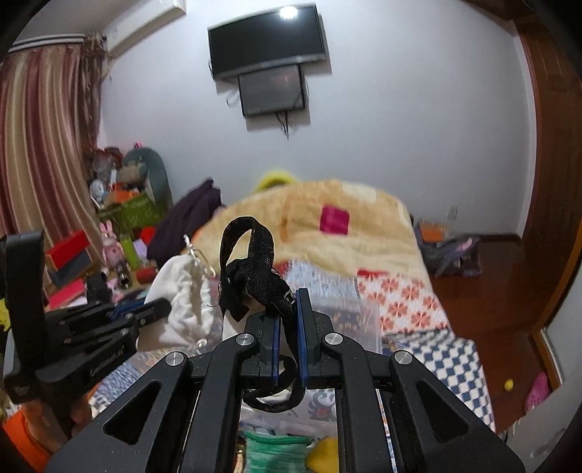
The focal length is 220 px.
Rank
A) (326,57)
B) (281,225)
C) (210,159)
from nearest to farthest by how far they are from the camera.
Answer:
(281,225)
(326,57)
(210,159)

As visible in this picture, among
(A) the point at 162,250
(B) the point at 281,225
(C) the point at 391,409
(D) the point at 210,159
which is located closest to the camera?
(C) the point at 391,409

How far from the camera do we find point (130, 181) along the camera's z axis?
143.4 centimetres

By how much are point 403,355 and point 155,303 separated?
19.2cm

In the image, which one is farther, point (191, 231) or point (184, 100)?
point (184, 100)

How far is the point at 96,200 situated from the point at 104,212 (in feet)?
0.76

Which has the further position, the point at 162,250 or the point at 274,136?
the point at 274,136

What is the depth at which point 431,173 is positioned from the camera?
1214 millimetres

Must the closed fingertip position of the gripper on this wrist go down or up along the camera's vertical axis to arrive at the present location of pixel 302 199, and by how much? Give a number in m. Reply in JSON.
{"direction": "up", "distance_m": 0.164}

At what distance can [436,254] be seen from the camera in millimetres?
1070

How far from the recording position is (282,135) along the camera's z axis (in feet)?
4.32

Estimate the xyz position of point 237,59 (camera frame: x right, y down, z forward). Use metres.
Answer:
(-0.286, -1.118, 1.025)

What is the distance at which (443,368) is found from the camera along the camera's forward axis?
0.671 ft

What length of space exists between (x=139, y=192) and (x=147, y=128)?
0.54 m

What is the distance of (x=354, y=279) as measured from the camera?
0.48m

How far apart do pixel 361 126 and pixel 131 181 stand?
5.574 feet

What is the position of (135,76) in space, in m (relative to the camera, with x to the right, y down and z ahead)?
(-1.252, -1.394, 1.187)

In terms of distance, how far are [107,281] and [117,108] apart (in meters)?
1.64

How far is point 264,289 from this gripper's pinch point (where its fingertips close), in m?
0.03

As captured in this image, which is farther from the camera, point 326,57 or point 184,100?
point 184,100

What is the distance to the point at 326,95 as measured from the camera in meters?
1.13

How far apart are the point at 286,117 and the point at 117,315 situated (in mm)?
1390

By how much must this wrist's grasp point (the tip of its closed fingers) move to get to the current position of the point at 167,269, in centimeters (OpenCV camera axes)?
(-11.9, -0.8, 7.6)

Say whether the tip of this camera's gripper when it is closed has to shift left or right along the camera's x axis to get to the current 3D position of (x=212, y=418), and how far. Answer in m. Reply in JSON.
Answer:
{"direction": "left", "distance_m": 0.020}

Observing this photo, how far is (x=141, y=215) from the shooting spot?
1.41m

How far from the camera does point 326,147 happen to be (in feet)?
4.27

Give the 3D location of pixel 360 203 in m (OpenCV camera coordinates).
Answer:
(0.231, -0.116, 0.653)
